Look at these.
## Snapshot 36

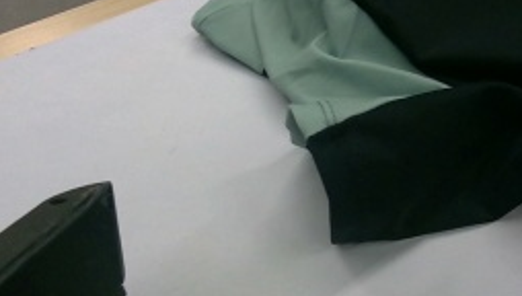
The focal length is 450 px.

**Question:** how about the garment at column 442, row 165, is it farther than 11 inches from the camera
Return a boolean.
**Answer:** false

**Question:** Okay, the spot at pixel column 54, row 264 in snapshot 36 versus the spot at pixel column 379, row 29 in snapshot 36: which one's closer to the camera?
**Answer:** The spot at pixel column 54, row 264 in snapshot 36 is in front.

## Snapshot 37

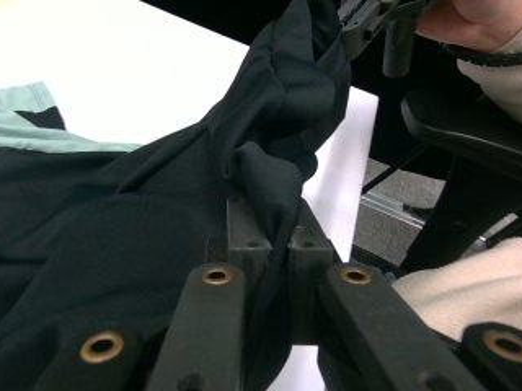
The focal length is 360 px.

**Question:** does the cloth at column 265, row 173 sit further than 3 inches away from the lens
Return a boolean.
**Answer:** true

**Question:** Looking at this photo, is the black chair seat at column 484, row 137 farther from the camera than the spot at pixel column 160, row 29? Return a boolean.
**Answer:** false

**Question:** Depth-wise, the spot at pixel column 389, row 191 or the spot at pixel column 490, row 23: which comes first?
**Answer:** The closer one is the spot at pixel column 490, row 23.

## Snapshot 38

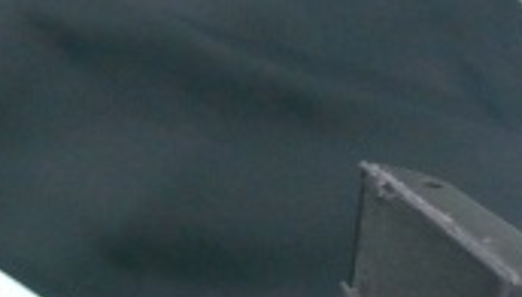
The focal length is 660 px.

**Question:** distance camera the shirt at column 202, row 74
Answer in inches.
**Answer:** About 8.0 inches from the camera.

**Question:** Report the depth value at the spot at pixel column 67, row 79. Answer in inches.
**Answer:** Estimated at 7.5 inches.

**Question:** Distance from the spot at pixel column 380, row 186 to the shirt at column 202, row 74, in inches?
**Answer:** About 4.4 inches, straight-line.

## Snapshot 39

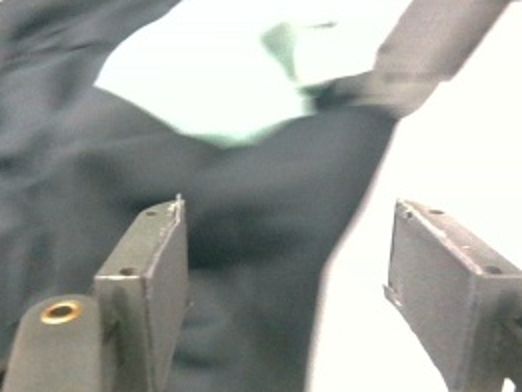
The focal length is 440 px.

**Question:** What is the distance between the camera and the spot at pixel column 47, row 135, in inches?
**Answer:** 9.5 inches.

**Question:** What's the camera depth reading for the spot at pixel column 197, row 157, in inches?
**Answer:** It's roughly 8.2 inches from the lens.

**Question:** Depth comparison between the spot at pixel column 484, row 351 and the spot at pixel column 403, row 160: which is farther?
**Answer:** The spot at pixel column 403, row 160 is farther.

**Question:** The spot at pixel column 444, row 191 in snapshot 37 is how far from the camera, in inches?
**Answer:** 19.8 inches from the camera.

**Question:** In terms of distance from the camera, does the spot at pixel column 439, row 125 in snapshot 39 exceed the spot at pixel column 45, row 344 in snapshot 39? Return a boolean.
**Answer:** true

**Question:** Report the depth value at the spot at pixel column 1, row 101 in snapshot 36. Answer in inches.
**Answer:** It's about 12.4 inches away.

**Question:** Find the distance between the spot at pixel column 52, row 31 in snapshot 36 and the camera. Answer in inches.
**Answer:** Roughly 16.7 inches from the viewpoint.

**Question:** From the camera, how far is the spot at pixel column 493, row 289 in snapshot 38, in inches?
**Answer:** Maybe 3.1 inches.

